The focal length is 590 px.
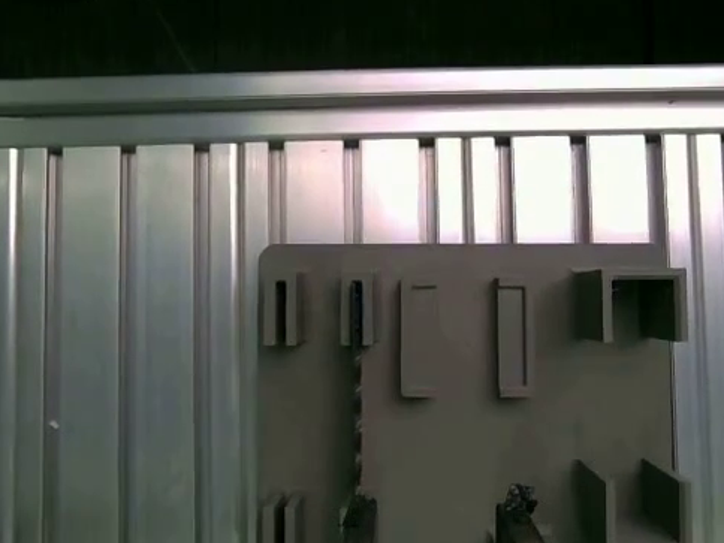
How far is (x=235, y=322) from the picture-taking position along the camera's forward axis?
0.31m

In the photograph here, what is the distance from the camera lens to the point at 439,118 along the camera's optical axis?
12.14 inches

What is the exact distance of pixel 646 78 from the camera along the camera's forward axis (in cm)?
30.0

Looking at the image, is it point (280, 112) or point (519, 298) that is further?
point (280, 112)

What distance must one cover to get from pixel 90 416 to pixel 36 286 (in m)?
0.07

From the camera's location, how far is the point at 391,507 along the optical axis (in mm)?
297

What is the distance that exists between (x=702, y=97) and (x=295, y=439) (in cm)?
27.6

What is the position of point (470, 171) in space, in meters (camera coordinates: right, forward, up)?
(0.057, 0.307, 0.053)

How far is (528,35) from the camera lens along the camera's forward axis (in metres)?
1.07

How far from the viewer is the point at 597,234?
30.2 cm

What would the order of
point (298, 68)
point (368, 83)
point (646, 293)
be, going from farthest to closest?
point (298, 68)
point (368, 83)
point (646, 293)

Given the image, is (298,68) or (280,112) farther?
(298,68)

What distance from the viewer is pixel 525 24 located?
106.9 centimetres

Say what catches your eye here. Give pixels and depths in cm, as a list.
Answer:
- grey holder block (543,419): 29.3 cm

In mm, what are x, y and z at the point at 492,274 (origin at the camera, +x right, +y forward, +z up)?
(66, 296, -1)

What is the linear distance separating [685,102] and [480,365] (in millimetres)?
176

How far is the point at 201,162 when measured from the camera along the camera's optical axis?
31.7cm

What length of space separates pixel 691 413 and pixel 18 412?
0.35m
